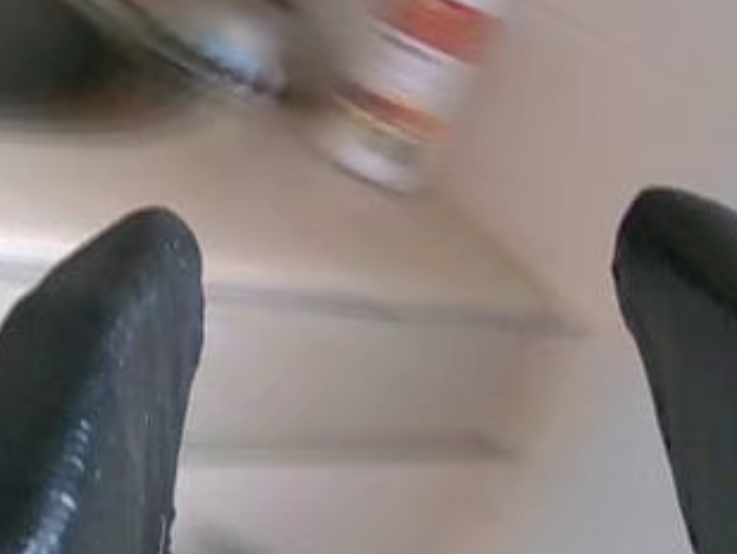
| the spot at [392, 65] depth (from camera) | 49.8 cm |
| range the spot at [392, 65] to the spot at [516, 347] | 15.8 cm |
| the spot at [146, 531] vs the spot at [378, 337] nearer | the spot at [146, 531] |
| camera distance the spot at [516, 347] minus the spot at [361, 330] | 6.1 cm |
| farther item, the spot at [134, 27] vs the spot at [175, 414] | the spot at [134, 27] |
